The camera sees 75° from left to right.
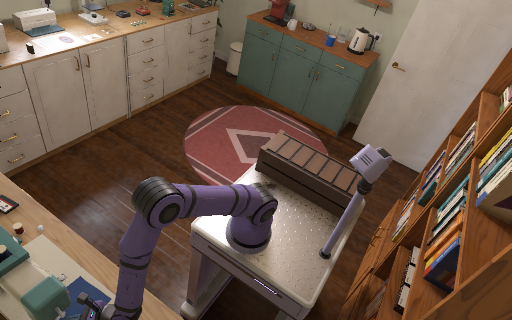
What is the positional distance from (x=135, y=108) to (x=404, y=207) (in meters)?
2.574

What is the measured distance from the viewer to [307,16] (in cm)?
373.6

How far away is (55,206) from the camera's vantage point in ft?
7.867

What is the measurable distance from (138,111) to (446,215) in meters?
2.931

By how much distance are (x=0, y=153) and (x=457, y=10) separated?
3647mm

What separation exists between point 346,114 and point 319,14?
3.777 ft

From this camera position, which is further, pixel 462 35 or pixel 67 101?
pixel 462 35

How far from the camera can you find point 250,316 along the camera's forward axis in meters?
2.085

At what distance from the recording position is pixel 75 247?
1396 mm

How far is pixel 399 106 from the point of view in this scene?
3.324 meters

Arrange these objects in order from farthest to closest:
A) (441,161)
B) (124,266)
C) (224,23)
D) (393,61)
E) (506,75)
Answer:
1. (224,23)
2. (393,61)
3. (441,161)
4. (506,75)
5. (124,266)

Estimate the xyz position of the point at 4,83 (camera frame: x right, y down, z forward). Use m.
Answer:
(-1.612, -0.490, 2.129)

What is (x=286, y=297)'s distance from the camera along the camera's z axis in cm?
124.4

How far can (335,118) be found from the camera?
3614 millimetres

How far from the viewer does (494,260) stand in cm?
69.7

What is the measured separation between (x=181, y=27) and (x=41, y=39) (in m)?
1.270

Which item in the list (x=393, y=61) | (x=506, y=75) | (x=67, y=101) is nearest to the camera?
(x=506, y=75)

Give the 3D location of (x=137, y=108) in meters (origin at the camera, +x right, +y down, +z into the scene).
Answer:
(-1.182, -0.514, 3.314)

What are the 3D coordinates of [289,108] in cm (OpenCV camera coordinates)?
(39.0, -60.0, 387.3)

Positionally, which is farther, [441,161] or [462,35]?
[462,35]

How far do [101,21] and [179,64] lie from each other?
920 mm

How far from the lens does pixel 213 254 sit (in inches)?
54.13

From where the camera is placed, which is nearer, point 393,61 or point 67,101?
point 67,101
